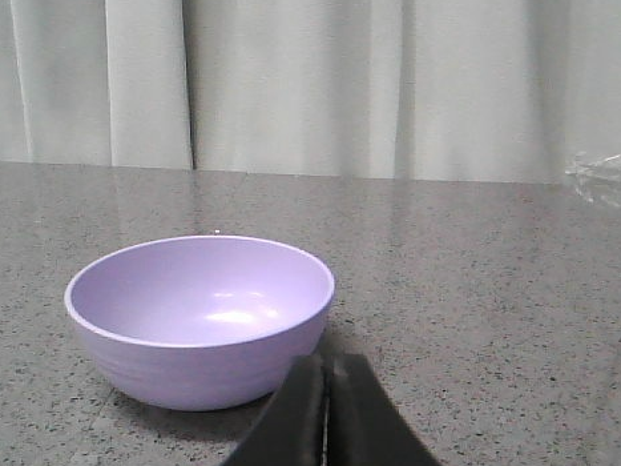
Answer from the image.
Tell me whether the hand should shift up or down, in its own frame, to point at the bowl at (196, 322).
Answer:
down
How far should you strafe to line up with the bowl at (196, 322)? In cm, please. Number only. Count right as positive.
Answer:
-7.4
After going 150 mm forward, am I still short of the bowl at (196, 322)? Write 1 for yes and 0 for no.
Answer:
1
